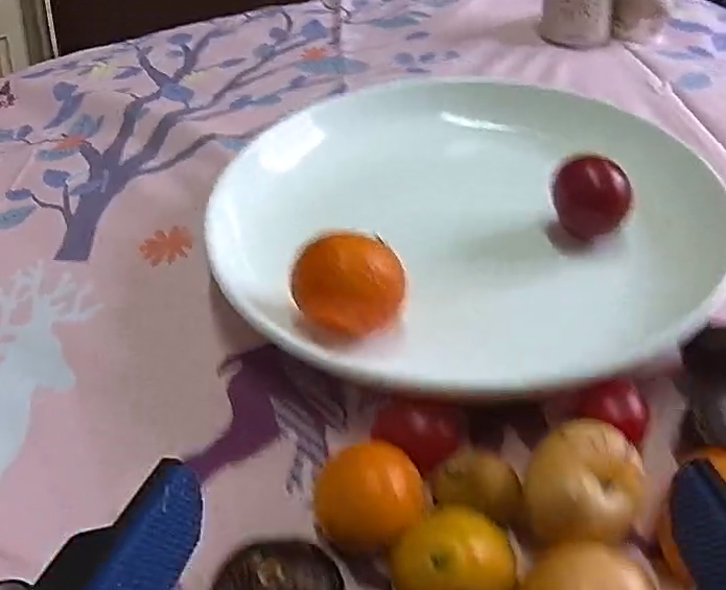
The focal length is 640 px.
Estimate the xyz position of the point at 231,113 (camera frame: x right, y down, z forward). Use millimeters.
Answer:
(-103, -138, 474)

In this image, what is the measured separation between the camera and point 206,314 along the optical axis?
298 millimetres

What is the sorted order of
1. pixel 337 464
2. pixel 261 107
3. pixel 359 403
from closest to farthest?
pixel 337 464 < pixel 359 403 < pixel 261 107

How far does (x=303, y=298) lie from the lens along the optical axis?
0.811 feet

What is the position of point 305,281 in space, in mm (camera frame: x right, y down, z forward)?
(-22, -5, 245)

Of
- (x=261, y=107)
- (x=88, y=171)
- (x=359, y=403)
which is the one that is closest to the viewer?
(x=359, y=403)

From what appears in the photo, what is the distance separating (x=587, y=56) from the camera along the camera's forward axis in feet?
1.656

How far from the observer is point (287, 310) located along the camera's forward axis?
26.8 centimetres

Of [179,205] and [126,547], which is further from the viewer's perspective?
[179,205]

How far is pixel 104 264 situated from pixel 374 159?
16.6 centimetres

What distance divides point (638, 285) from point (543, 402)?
8.2 centimetres

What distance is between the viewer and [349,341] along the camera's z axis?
0.856 ft

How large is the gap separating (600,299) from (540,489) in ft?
0.386

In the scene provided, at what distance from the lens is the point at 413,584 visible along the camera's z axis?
0.165 meters

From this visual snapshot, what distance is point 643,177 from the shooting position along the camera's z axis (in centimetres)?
32.9

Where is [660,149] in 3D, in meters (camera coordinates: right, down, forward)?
(0.165, -0.082, 0.326)

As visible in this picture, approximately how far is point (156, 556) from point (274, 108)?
425 millimetres

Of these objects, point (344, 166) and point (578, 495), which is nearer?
point (578, 495)

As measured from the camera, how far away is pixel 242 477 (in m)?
0.231

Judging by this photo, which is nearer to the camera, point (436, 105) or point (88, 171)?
point (436, 105)

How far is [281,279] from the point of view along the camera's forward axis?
0.953 feet

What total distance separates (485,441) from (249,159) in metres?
0.196

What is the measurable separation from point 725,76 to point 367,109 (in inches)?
12.25
